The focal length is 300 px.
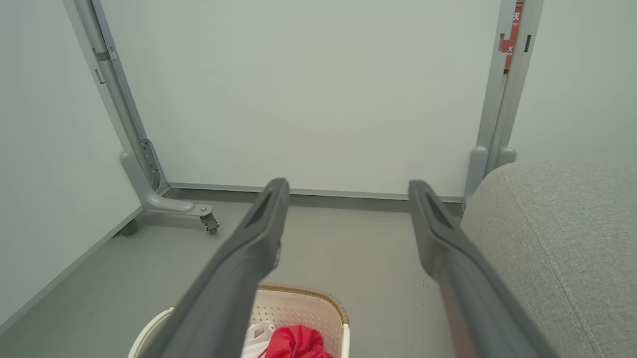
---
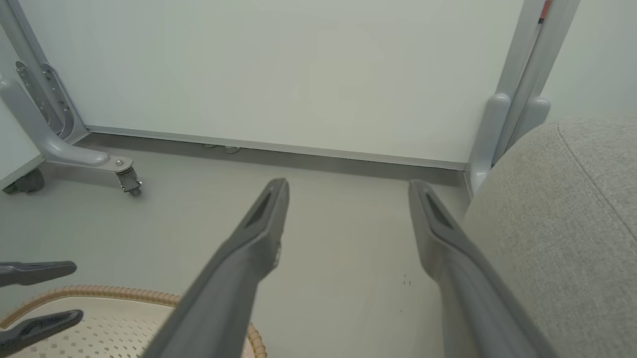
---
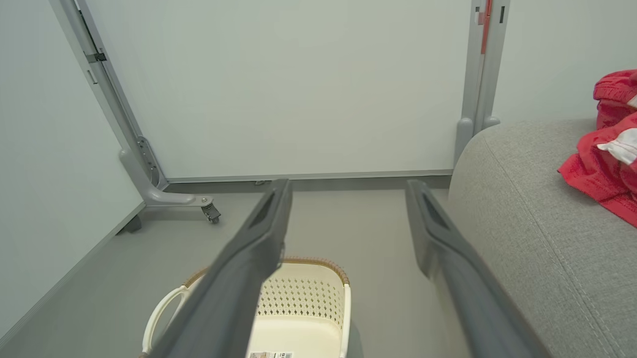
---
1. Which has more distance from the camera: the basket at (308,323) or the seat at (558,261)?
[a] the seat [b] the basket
[b] the basket
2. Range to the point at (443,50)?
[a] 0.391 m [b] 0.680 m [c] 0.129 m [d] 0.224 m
[b] 0.680 m
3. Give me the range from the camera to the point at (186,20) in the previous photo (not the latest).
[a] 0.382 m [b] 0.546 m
[b] 0.546 m
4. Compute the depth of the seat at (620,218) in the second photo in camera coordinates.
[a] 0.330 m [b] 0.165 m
[b] 0.165 m
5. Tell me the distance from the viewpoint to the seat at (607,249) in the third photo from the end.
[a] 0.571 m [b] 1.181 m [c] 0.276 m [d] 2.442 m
[c] 0.276 m
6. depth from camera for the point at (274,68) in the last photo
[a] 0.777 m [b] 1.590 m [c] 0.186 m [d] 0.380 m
[a] 0.777 m
